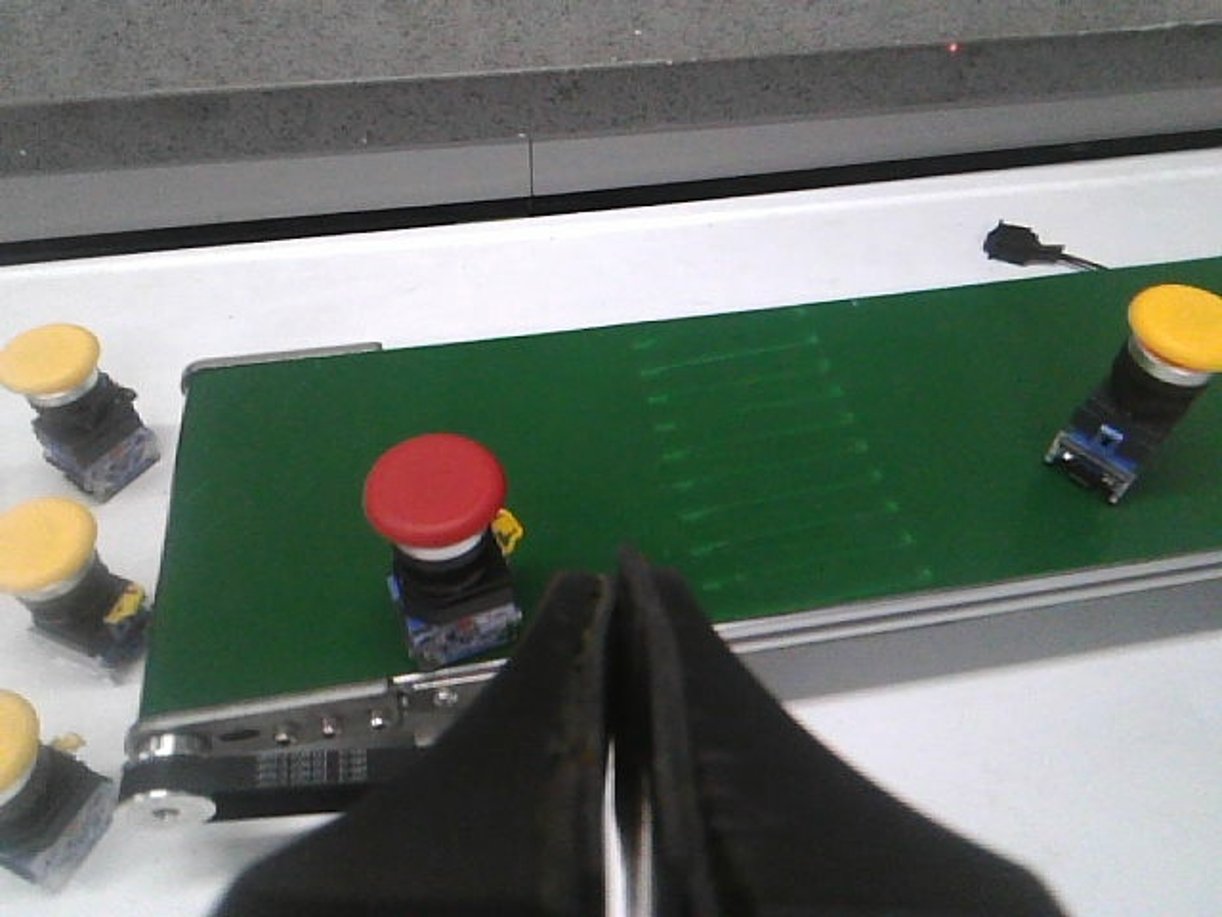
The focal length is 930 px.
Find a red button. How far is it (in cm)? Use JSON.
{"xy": [434, 488], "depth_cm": 26.7}
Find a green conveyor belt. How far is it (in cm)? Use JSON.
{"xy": [808, 457], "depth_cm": 35.9}
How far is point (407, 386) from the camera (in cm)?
37.8
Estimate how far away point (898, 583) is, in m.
0.324
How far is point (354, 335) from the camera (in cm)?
49.2
